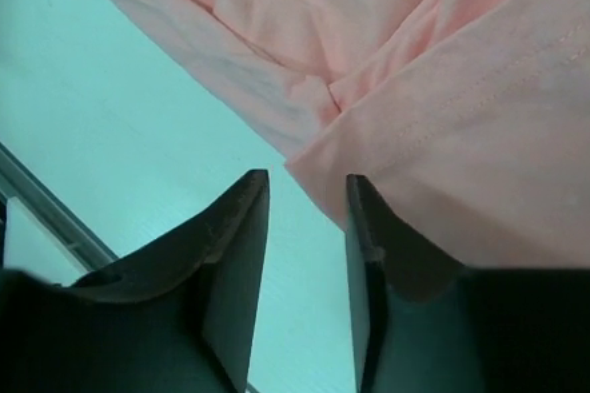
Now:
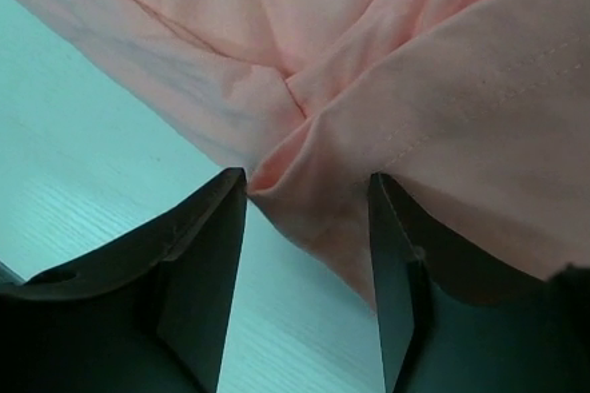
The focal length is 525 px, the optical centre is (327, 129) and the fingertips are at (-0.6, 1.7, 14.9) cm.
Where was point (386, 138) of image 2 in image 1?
[399, 133]
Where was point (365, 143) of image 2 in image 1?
[383, 136]
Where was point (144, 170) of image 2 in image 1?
[227, 167]
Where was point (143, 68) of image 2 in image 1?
[233, 84]
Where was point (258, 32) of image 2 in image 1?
[314, 55]
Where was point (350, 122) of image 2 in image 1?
[372, 117]
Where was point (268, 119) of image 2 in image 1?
[315, 113]
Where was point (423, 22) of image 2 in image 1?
[430, 45]
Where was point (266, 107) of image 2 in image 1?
[313, 104]
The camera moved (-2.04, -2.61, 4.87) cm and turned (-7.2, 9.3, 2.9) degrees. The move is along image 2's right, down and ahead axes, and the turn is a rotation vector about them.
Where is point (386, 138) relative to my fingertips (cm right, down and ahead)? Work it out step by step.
Match in image 1: (399, 133)
Lens distortion: small
With the camera's turn undone = (399, 133) rotated by (7.2, -9.3, -2.9) degrees = (312, 65)
Disparity in x = 312 - 386 = -74 px
Pixels from centre = 312 - 327 = -15 px
Depth = (focal length × move right - pixels from centre × move ahead) / disparity = (525 × (-2.04) - (-15) × 4.87) / (-74) = (-1071 - (-73.05)) / (-74) = -997.95 / (-74) = 13.5 cm
Right of the camera = (x - centre x) × depth / focal length = (386 - 327) × 13.5 / 525 = 1.5 cm
Down from the camera = (y - centre y) × depth / focal length = (138 - 129) × 13.5 / 525 = 0.2 cm
Offset = (right, down, depth) - fingertips = (1.5, 0.2, 13.5) - (-0.6, 1.7, 14.9) = (2.1, -1.5, -1.4) cm
If I closed now, would that point be between the fingertips? no
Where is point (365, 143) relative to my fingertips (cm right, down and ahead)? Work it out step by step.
Match in image 1: (383, 136)
Lens distortion: small
With the camera's turn undone = (383, 136) rotated by (7.2, -9.3, -2.9) degrees = (296, 69)
Disparity in y = 69 - 143 = -74 px
Pixels from centre = 69 - 129 = -60 px
Depth = (focal length × move down - pixels from centre × move ahead) / disparity = (525 × (-2.61) - (-60) × 4.87) / (-74) = (-1370.25 - (-292.2)) / (-74) = -1078.05 / (-74) = 14.6 cm
Right of the camera = (x - centre x) × depth / focal length = (365 - 327) × 14.6 / 525 = 1.1 cm
Down from the camera = (y - centre y) × depth / focal length = (143 - 129) × 14.6 / 525 = 0.4 cm
Offset = (right, down, depth) - fingertips = (1.1, 0.4, 14.6) - (-0.6, 1.7, 14.9) = (1.7, -1.3, -0.3) cm
If I closed now, would that point be between the fingertips? maybe
